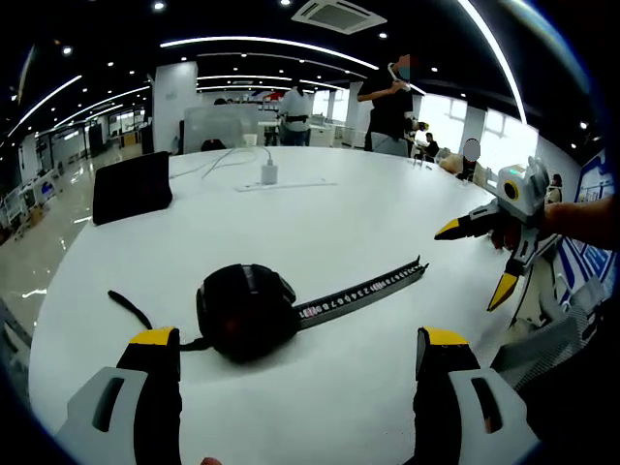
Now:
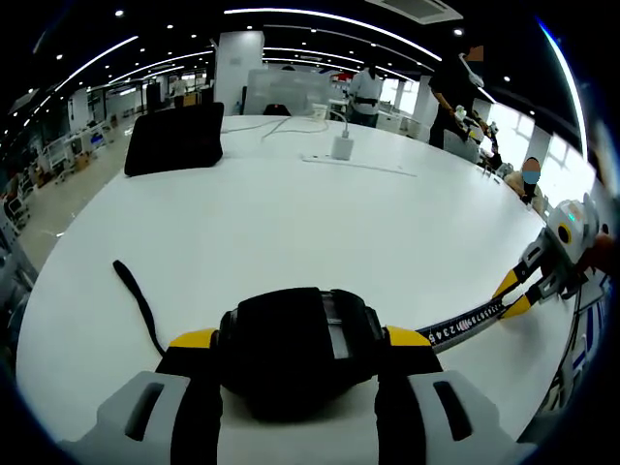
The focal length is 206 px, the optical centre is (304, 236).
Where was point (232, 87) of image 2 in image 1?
[170, 122]
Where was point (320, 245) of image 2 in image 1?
[255, 253]
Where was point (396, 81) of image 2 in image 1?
[327, 92]
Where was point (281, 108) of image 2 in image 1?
[216, 142]
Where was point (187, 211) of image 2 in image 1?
[155, 246]
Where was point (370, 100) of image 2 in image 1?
[301, 117]
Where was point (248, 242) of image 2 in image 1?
[204, 260]
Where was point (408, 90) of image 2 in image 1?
[339, 99]
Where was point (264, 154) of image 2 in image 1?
[206, 191]
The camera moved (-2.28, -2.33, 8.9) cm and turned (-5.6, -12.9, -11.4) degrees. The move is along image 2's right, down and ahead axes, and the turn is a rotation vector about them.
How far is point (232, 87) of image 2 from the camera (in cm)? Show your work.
In image 1: (170, 122)
Lens distortion: too large to triangulate
Depth ≈ 384.0 cm
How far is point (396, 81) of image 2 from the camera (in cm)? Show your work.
In image 1: (327, 92)
Lens distortion: too large to triangulate
Depth ≈ 457.8 cm
